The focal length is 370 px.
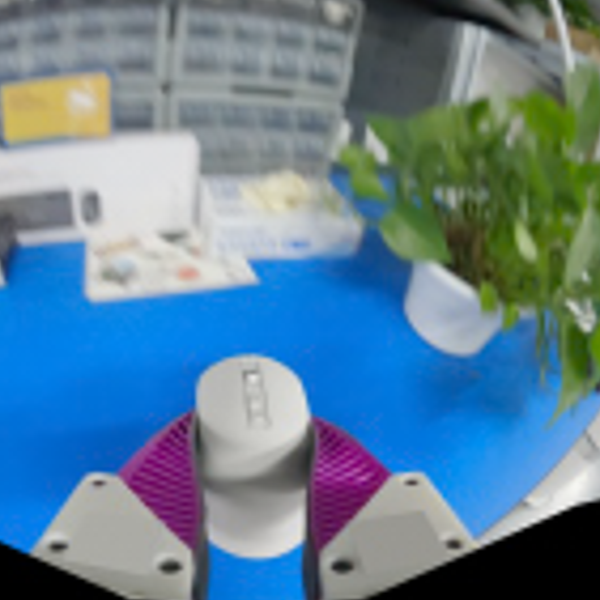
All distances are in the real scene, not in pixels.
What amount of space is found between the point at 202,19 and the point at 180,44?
0.152ft

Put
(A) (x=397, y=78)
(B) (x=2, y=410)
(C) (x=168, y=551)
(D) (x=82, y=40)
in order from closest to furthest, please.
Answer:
(C) (x=168, y=551) < (B) (x=2, y=410) < (D) (x=82, y=40) < (A) (x=397, y=78)

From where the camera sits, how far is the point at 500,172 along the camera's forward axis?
27.7 cm

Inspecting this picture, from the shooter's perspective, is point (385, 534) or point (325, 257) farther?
point (325, 257)

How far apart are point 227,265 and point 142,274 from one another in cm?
11.0

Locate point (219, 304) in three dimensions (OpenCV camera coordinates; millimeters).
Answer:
(-91, 5, 418)

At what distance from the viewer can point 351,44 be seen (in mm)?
476

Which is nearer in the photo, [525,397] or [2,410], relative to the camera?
[2,410]

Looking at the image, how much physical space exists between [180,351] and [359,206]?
47.1 cm

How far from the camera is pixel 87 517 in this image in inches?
2.88

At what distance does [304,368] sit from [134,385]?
168 millimetres

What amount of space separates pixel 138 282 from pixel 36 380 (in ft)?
0.57

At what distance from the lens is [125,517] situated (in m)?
0.08

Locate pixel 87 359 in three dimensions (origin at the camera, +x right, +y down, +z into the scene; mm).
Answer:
(-204, 61, 317)

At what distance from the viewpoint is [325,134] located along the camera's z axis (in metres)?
0.57

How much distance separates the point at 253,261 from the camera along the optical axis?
493 mm

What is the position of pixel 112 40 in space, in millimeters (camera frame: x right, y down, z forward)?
(-229, -333, 344)

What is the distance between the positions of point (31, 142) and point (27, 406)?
312 mm

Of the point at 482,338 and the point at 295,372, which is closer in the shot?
the point at 295,372

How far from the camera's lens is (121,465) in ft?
0.82

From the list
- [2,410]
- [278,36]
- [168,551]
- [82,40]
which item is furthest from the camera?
[278,36]

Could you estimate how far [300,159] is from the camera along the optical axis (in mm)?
590

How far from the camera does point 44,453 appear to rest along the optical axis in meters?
0.23
